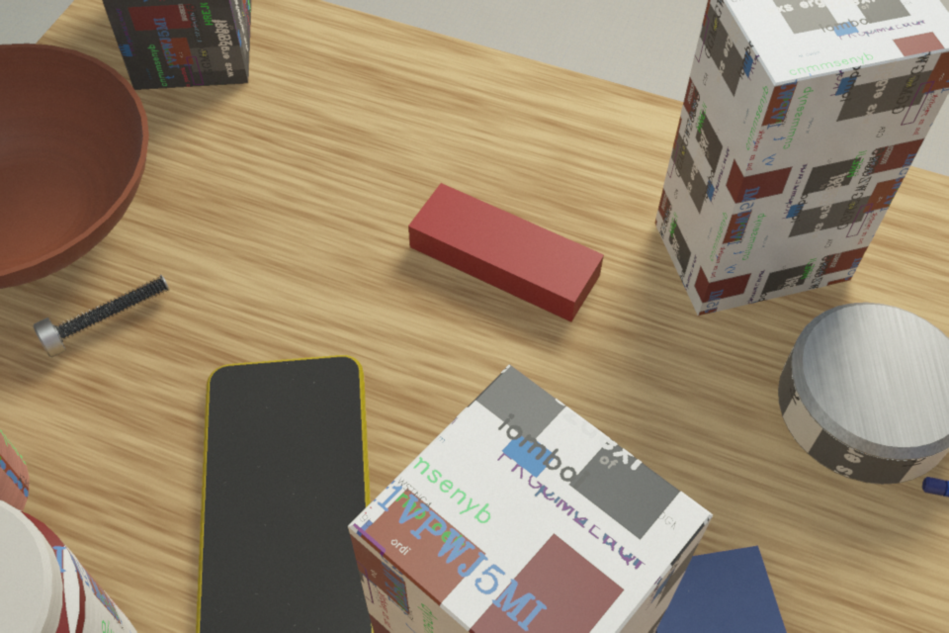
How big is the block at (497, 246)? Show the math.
Actual size ~ 10.1 cm
Endpoints: (419, 210), (591, 290)
Size in the image = sqrt((591 - 419)**2 + (290 - 210)**2) = 190 px
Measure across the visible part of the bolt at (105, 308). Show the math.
Actual size ~ 6.7 cm
Endpoints: (40, 341), (164, 279)
Size in the image = sqrt((164 - 40)**2 + (341 - 279)**2) = 139 px
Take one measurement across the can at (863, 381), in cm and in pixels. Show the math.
Actual size ~ 8.7 cm
Endpoints: (863, 303), (863, 482)
Size in the image = 482 - 303 = 179 px
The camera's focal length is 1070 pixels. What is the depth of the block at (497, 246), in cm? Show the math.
Depth = focal length * actual size / size in the image = 1070 * 10.1 / 190 = 56.9 cm
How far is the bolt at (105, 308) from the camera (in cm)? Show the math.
Depth = focal length * actual size / size in the image = 1070 * 6.7 / 139 = 51.6 cm
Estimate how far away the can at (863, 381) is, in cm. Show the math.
Depth = focal length * actual size / size in the image = 1070 * 8.7 / 179 = 52.0 cm
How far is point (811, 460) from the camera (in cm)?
51.1
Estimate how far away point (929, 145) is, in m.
1.729
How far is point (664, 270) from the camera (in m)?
0.572
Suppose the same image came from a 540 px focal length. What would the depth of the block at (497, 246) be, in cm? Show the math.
Depth = focal length * actual size / size in the image = 540 * 10.1 / 190 = 28.7 cm
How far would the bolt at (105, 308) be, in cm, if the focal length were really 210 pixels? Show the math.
Depth = focal length * actual size / size in the image = 210 * 6.7 / 139 = 10.1 cm
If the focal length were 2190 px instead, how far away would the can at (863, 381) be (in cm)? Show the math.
Depth = focal length * actual size / size in the image = 2190 * 8.7 / 179 = 106.4 cm
